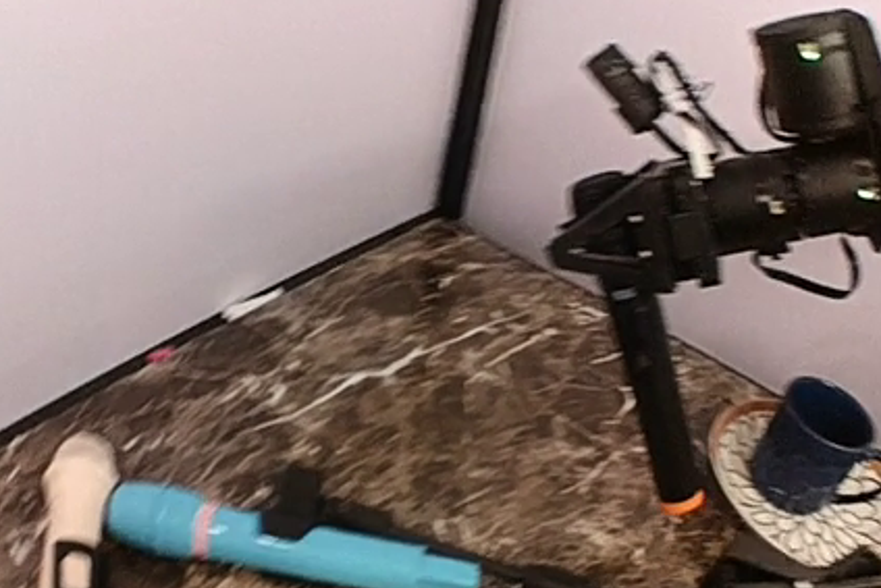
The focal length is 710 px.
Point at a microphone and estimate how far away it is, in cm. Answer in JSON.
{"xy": [161, 520], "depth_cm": 42.2}
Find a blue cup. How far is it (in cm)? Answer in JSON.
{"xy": [807, 474], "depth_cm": 50.0}
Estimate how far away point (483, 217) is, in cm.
91.8
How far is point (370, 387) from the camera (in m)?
0.60
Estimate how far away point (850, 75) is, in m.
0.30
